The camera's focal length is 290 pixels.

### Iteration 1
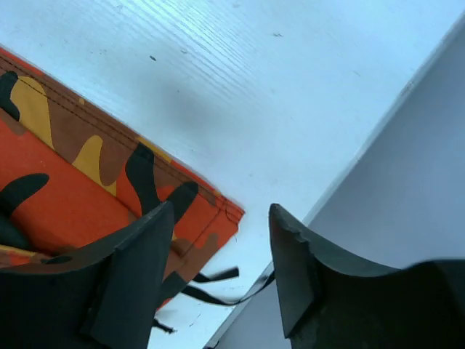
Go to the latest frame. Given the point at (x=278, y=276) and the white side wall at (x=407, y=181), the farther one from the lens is the white side wall at (x=407, y=181).

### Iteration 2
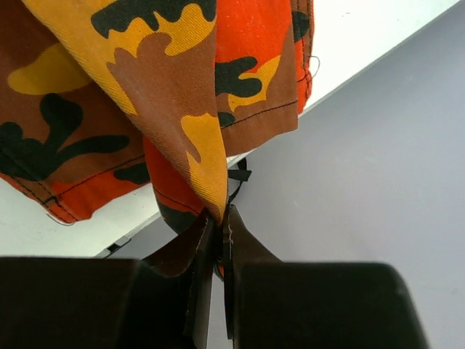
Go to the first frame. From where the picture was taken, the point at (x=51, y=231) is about 22.7 centimetres away.
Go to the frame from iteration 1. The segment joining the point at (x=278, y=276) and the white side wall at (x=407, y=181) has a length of 19.4 centimetres.
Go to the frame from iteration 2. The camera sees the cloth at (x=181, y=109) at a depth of 12.8 centimetres.
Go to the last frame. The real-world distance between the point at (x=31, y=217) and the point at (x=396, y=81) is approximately 30.1 centimetres.
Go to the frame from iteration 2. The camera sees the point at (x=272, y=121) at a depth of 18.1 centimetres.
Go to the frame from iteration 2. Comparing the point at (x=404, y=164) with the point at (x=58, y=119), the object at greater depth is the point at (x=404, y=164).
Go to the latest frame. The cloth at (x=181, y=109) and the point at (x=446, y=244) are 18.3 centimetres apart.
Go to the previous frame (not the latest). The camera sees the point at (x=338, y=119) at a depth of 24.5 centimetres.
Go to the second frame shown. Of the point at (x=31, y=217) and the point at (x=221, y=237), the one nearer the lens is the point at (x=221, y=237).
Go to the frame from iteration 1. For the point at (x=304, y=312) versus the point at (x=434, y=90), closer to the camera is the point at (x=304, y=312).
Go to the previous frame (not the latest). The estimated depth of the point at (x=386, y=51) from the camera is 22.8 centimetres.
